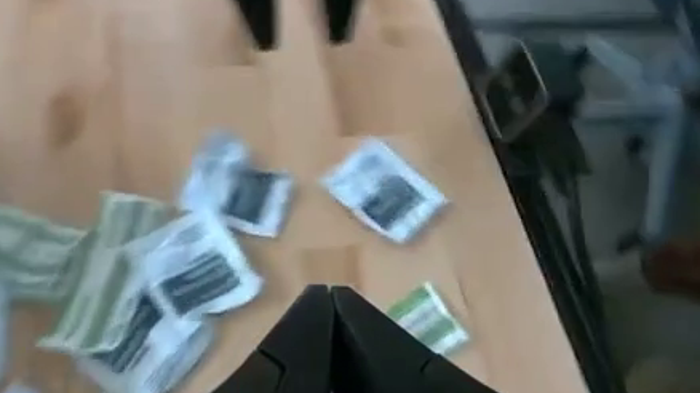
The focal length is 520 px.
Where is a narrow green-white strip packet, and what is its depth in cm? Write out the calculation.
Position in the image: (422, 313)
Opposite edges: (407, 296), (448, 351)
Size in the image = √((448 − 407)² + (351 − 296)²) = 69 px
Real size ≈ 3.4 cm
Distance from the camera = focal length × real size ÷ size in the image = 520 × 3.4 ÷ 69 = 25.6 cm
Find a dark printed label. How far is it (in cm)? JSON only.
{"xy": [397, 198], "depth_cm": 29.3}
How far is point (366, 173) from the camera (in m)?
0.298
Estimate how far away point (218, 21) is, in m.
0.337
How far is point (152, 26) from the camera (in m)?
0.327
